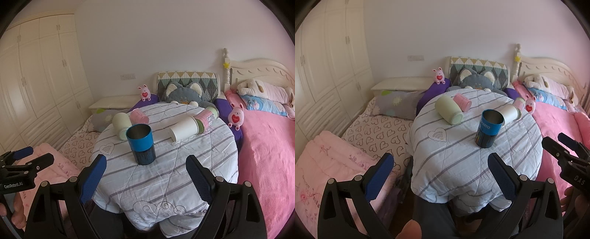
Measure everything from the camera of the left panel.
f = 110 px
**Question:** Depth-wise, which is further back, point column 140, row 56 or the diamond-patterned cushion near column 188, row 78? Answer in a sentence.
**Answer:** Ranking point column 140, row 56 and the diamond-patterned cushion near column 188, row 78 by depth, the farther comes out as point column 140, row 56.

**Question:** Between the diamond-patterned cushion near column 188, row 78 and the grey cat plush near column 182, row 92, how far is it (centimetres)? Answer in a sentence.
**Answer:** The segment joining the grey cat plush near column 182, row 92 and the diamond-patterned cushion near column 188, row 78 has a length of 22.3 centimeters.

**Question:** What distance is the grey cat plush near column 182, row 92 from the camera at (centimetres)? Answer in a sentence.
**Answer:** Measured from the camera, the grey cat plush near column 182, row 92 is 99.3 centimeters away.

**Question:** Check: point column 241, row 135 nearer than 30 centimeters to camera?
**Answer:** no

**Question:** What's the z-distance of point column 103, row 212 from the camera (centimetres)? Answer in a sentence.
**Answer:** The distance from the camera to point column 103, row 212 is 34.4 centimeters.

